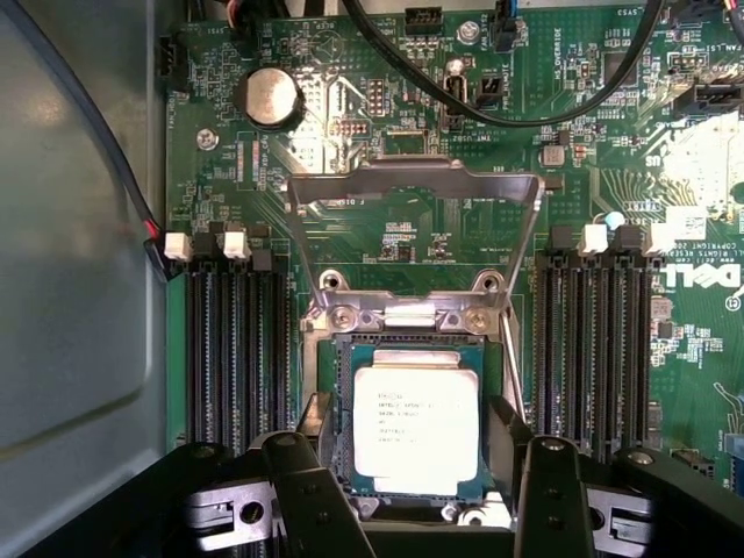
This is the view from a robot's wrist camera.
(1) Measuring each object's horizontal distance from the right edge of the image, which is farther, the coin cell battery at [269, 95] or the motherboard socket?
Solution: the coin cell battery
(2) To guard the cpu against a sideways collision with the coin cell battery at [269, 95], on which side of the cpu should a bumper go, right or left?
Solution: left
